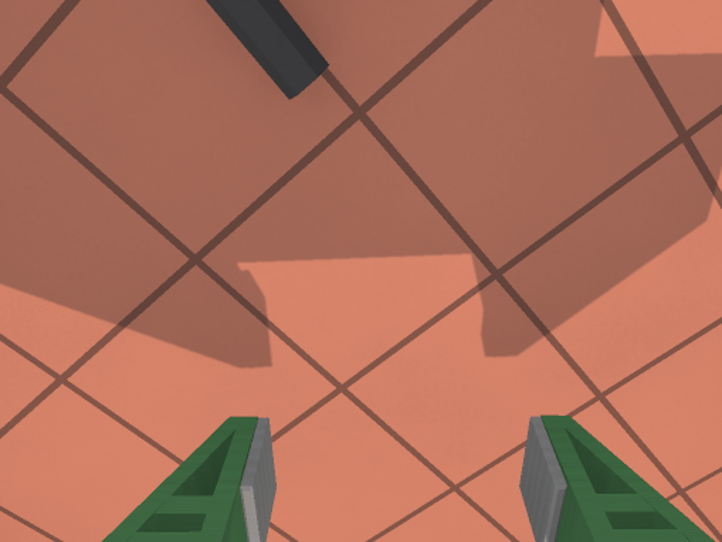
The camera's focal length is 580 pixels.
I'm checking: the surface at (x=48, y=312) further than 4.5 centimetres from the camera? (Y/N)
Y
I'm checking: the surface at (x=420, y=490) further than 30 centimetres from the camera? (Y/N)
N
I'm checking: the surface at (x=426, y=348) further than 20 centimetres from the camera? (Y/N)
N
